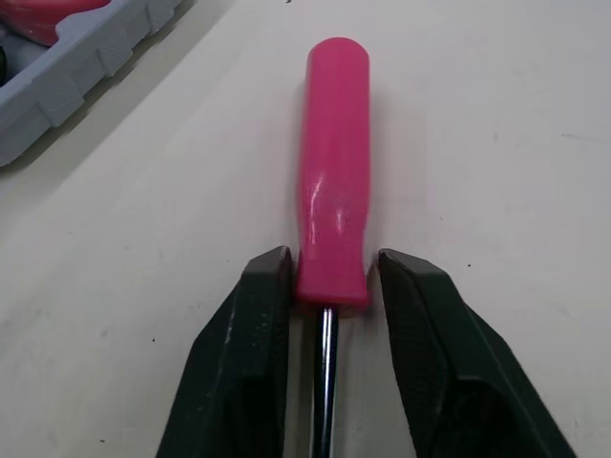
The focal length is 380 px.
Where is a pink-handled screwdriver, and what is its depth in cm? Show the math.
Pixel: (334, 176)
Endpoints: (300, 247), (362, 248)
Apparent size = √((362 − 300)² + (248 − 247)²) = 62 px
Actual size ≈ 1.5 cm
Depth = focal length × actual size ÷ apparent size = 380 × 1.5 ÷ 62 = 9.2 cm
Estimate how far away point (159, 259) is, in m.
0.103
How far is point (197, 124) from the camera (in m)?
0.123
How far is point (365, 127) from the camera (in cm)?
10.5
